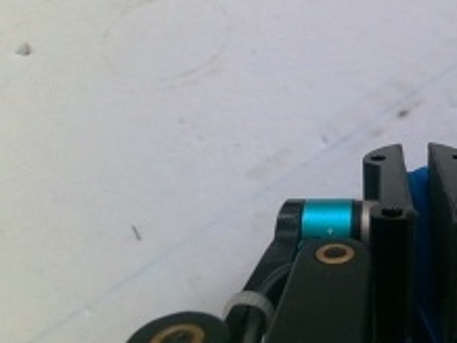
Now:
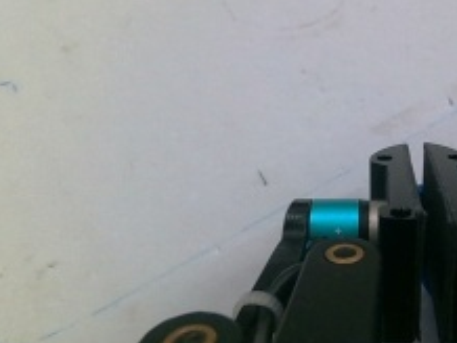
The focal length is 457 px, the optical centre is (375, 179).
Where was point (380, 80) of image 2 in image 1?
[257, 123]
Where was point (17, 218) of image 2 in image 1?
out of view
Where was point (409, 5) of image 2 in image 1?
[289, 45]
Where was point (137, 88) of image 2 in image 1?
[12, 152]
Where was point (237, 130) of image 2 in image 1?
[113, 187]
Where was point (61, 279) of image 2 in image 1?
out of view
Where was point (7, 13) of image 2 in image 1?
out of view
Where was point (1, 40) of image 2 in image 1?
out of view
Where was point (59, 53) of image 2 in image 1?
out of view
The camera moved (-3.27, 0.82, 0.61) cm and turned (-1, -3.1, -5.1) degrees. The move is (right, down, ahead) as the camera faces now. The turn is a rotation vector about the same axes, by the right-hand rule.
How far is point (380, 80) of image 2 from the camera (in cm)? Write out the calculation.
Same point in image 1: (257, 123)
Lens distortion: small
Corrected for the turn = (257, 123) rotated by (1, 3.1, 5.1) degrees = (288, 107)
Shift in x = 288 - 380 = -92 px
Pixels from centre = 288 - 375 = -87 px
Depth = (focal length * move right - pixels from centre * move ahead) / shift = (457 * (-3.27) - (-87) * 0.61) / (-92) = (-1494.39 - (-53.07)) / (-92) = -1441.32 / (-92) = 15.7 cm
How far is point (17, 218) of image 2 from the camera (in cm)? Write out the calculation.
Same point in image 1: out of view, so can't triangulate
Estimated depth: about 12.9 cm
